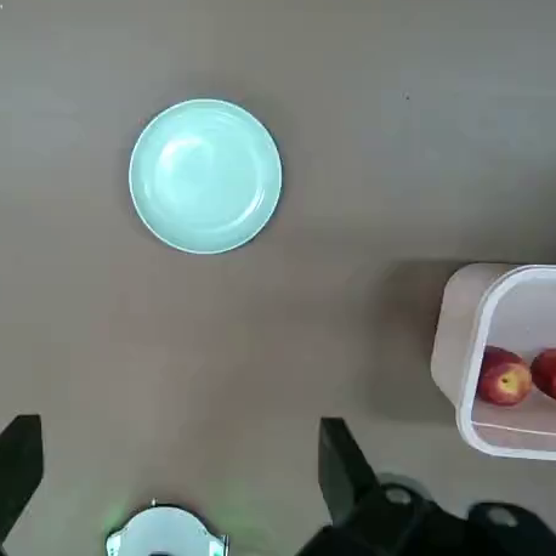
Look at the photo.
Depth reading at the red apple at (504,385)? around 62.9cm
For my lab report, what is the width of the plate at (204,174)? around 19.9cm
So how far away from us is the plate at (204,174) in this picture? around 63.0cm
